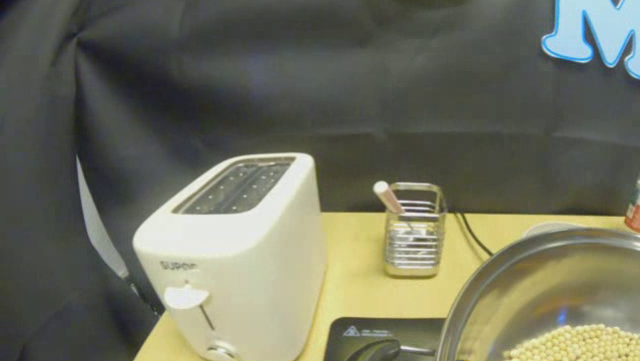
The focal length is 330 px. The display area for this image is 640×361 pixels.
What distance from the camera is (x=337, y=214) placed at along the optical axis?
0.603 meters

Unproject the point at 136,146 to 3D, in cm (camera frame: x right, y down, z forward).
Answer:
(-37.0, -8.9, 56.4)

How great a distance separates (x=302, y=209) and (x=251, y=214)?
0.291 feet

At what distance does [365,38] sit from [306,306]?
0.447m

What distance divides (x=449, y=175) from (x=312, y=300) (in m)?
0.357

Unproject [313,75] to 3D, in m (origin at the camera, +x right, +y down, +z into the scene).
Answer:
(-0.017, -0.195, 0.502)

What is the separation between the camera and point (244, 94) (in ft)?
1.710

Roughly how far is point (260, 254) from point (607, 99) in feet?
2.213

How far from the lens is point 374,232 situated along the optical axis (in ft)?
1.726

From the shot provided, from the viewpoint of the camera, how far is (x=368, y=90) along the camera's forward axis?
50.6 cm

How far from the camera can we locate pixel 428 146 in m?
0.530

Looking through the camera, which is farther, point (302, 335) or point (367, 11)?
point (367, 11)

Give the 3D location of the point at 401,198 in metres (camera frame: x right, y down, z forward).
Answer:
(0.119, 0.028, 0.459)

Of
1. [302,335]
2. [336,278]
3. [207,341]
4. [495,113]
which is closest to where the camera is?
[207,341]

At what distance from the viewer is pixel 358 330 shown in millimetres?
263

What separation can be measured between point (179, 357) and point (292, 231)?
22.2 centimetres

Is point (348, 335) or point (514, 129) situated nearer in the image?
point (348, 335)

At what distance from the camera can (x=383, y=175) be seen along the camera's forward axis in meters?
0.565

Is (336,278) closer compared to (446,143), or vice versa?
(336,278)

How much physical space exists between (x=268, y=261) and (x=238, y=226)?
3.8cm

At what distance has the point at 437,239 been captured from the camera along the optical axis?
1.300 feet

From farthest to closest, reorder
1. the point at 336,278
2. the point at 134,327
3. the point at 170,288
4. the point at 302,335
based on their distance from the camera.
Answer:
the point at 134,327 > the point at 336,278 > the point at 302,335 > the point at 170,288

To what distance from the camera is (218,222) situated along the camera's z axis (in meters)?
0.242
